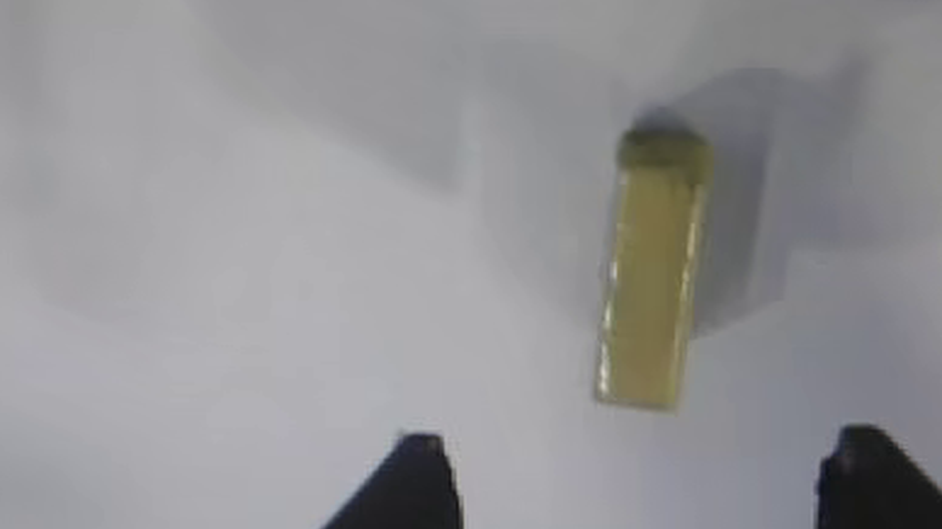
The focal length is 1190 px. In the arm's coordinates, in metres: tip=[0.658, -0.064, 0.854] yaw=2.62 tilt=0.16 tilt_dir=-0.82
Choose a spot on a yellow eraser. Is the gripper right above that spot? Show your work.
Yellow eraser: pixel (666, 166)
Spot straight below the gripper: (662, 327)
Gap right in the picture ≈ 0.000 m
Gap up in the picture ≈ 0.021 m
Picture right, in the arm's axes = (cos(yaw), sin(yaw)) = (cos(2.62), sin(2.62)) = (-0.867, 0.498)
Picture up, in the arm's axes = (-sin(yaw), cos(yaw)) = (-0.498, -0.867)
Move = gap right · picture right + gap up · picture up = 0.000 · (-0.867, 0.498) + 0.021 · (-0.498, -0.867) = (-0.010, -0.018) m
Target = tip + move = (0.658, -0.064) + (-0.010, -0.018) = (0.648, -0.082) m
Distance to move = √((-0.010)² + (-0.018)²) = 0.021 m
Lined up (within 0.02 m)? 0.021 ≥ 0.02, so no
